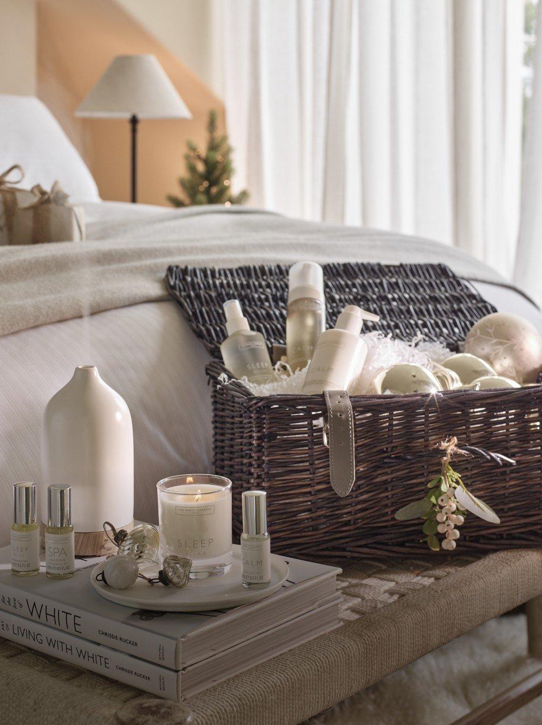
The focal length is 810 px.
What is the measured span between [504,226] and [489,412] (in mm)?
2198

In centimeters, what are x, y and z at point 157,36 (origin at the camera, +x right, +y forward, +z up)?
(-54, 386, 154)

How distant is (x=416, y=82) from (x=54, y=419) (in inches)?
108

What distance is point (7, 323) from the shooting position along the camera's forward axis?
102 centimetres

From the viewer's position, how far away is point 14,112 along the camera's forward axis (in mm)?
2678

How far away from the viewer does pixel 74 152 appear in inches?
110

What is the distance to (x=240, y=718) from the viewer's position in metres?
0.63

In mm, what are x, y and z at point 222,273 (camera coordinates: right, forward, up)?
(-78, 1305, 142)

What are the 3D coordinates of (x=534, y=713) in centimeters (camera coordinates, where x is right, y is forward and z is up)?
(37, 114, -49)

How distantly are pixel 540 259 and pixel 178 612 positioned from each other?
7.93 ft

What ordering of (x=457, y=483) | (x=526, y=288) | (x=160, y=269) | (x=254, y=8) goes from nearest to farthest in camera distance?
(x=457, y=483), (x=160, y=269), (x=526, y=288), (x=254, y=8)

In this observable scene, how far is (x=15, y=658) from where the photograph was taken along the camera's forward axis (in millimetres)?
705

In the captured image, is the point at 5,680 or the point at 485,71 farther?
the point at 485,71

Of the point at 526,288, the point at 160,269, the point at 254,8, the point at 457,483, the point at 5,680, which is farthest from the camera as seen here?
the point at 254,8

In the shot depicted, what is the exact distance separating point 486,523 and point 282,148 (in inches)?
126

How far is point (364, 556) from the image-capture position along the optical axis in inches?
37.2

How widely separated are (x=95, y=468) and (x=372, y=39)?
2.98 m

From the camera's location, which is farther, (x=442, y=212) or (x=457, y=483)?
(x=442, y=212)

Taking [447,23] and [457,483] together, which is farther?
[447,23]

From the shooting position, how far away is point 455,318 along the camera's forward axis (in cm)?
138

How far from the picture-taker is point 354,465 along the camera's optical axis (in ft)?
2.87

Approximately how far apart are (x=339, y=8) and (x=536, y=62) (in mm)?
1045

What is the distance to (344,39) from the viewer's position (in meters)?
3.49
